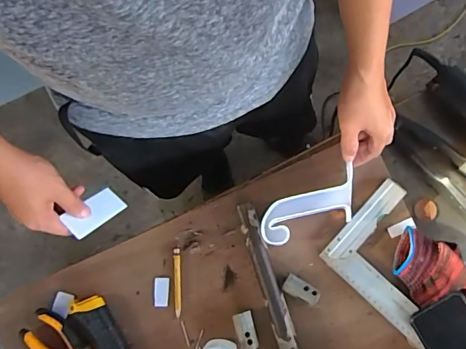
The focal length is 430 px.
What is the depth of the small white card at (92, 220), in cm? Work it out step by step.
Edges: (67, 230), (118, 196)
True size across the line of sight ≈ 8.2 cm
Size in pixels = √((118 - 67)² + (230 - 196)²) = 61 px
Distance from the camera = focal length · true size / size in pixels = 430 · 8.2 / 61 = 57.8 cm
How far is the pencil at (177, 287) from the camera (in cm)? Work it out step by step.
Edges: (177, 247), (178, 318)
True size across the line of sight ≈ 10.0 cm
Size in pixels = √((178 - 177)² + (318 - 247)²) = 71 px
Distance from the camera = focal length · true size / size in pixels = 430 · 10.0 / 71 = 60.6 cm
